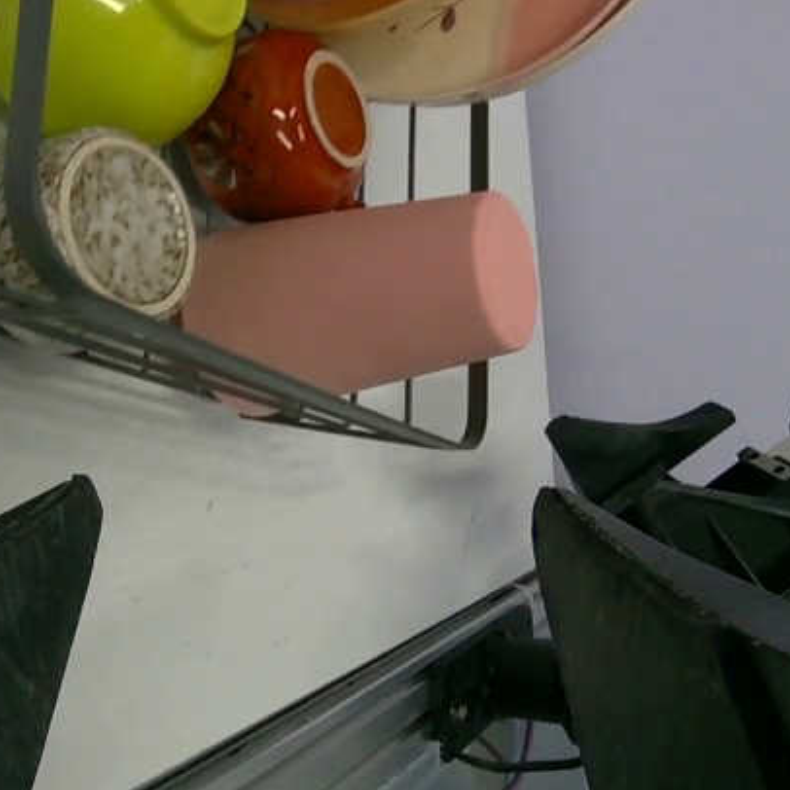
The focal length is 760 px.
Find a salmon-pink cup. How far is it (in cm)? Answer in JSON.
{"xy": [366, 296], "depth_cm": 27.1}
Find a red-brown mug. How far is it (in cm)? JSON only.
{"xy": [279, 144], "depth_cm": 30.7}
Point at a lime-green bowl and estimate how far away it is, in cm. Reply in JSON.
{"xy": [148, 8], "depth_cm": 24.0}
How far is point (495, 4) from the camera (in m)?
0.339
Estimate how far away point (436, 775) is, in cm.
52.9
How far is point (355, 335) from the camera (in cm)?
27.6
